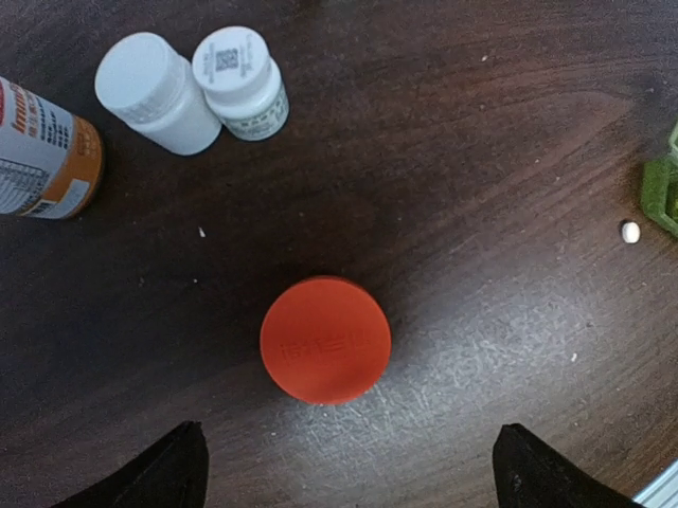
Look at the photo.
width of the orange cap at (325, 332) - 5.1 cm
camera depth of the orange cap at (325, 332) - 13.5 cm
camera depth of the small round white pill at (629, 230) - 15.4 cm
